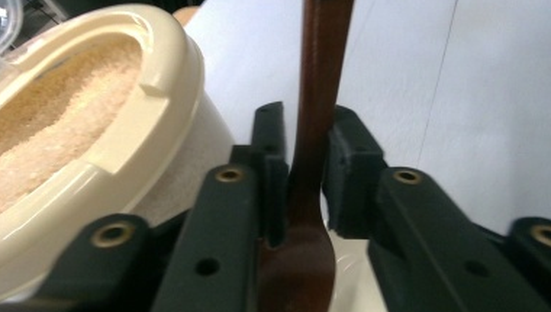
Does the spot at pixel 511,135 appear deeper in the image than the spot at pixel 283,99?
nope

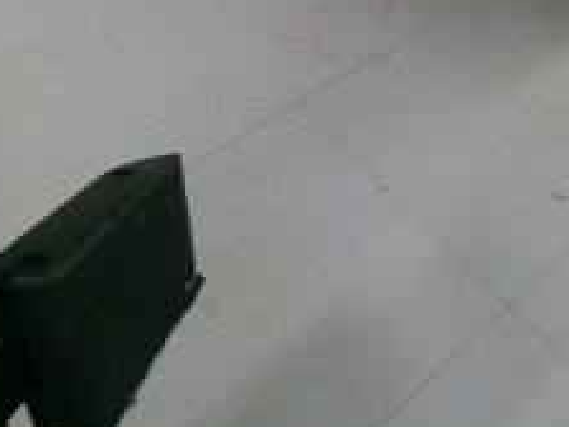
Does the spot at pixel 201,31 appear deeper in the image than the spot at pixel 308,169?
yep

